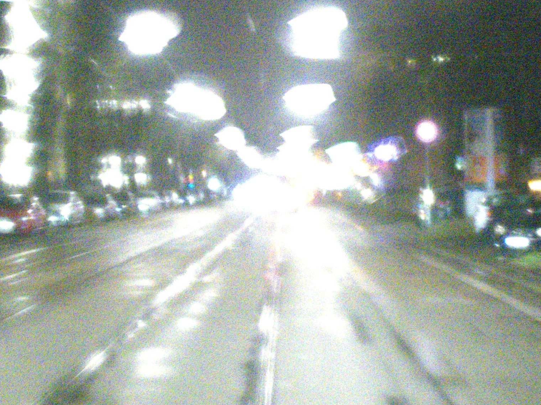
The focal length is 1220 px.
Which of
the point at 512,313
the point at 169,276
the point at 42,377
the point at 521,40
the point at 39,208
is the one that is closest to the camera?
the point at 42,377

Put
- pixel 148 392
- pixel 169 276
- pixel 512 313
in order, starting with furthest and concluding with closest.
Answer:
pixel 169 276, pixel 512 313, pixel 148 392

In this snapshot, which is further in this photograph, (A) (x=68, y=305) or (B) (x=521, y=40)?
(B) (x=521, y=40)

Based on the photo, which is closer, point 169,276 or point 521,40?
point 169,276

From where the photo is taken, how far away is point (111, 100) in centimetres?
5808

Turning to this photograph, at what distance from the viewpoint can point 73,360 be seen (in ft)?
35.0

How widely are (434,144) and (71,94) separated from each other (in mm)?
16855

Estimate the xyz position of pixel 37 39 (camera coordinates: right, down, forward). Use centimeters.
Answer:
(-902, -629, 4753)

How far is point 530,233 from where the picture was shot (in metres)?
24.3

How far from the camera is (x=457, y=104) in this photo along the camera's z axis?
36.5 meters

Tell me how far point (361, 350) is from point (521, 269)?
10132 mm

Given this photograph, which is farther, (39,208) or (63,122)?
(63,122)

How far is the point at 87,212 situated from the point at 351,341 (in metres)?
39.6

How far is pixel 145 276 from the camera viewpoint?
67.4 ft

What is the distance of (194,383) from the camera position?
942 cm

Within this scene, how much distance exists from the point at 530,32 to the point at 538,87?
5.33 feet

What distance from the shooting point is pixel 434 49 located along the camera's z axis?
119ft

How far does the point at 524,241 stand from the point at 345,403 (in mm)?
16547

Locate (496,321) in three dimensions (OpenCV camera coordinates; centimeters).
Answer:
(265, 139, 1433)

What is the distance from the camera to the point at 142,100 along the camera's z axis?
58198mm

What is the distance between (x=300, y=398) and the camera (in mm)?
8578

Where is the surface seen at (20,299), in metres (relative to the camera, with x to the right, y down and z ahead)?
(-3.40, 1.31, 16.68)

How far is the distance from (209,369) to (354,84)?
27169mm
